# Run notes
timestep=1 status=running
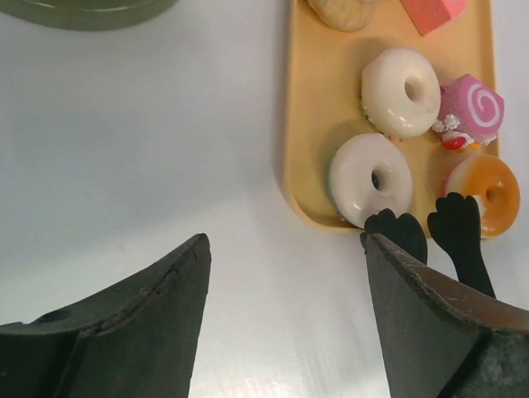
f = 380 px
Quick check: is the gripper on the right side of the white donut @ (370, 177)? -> no
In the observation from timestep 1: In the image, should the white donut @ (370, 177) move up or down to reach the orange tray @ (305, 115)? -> up
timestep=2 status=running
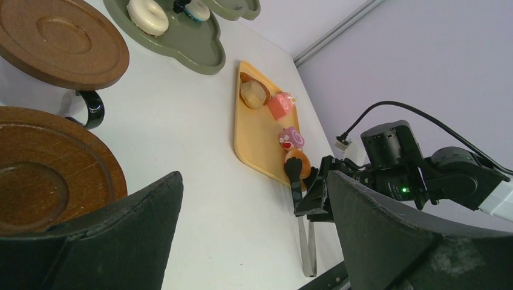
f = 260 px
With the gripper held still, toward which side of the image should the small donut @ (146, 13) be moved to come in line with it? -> right
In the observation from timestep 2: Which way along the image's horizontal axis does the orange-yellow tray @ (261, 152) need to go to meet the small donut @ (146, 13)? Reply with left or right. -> left
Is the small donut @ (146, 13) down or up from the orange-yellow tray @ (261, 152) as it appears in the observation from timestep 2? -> up
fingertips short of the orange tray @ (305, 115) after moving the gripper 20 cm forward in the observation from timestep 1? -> no
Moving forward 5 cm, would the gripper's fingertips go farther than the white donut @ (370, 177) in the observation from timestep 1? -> no
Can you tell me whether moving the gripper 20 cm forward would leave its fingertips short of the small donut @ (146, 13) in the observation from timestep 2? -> yes
